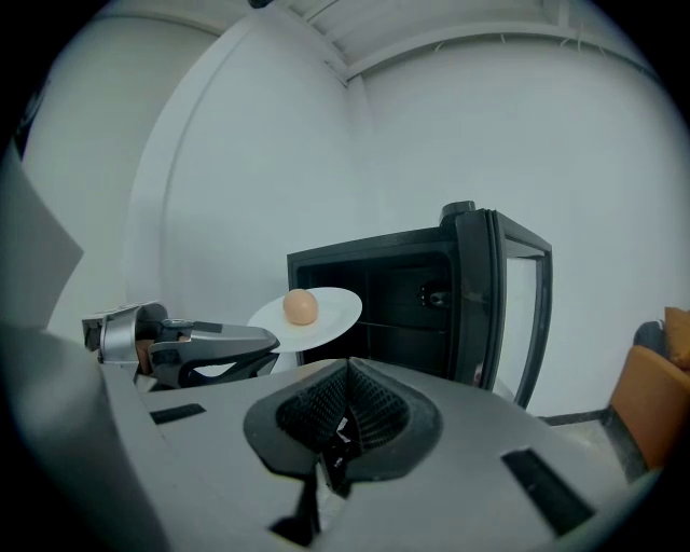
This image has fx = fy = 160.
1. Distance of point <243, 345> from the lens? Answer in a sentence.
That's 4.5 inches.
2. Figure out the depth difference between point <474, 313> and the closer point <249, 336>
Tell me briefly.
Close to 1.0 inches.
3. Guess how far point <289, 166> is from the lens. Tell me briefly.
23.1 inches or so.
4. In three-dimensional space, how far apart are point <289, 166> and point <495, 326>? Answer in a sentence.
It's about 31.1 inches.
5. What's the z-distance of point <364, 221> from the camera? Answer in a sentence.
It's 38.6 inches away.
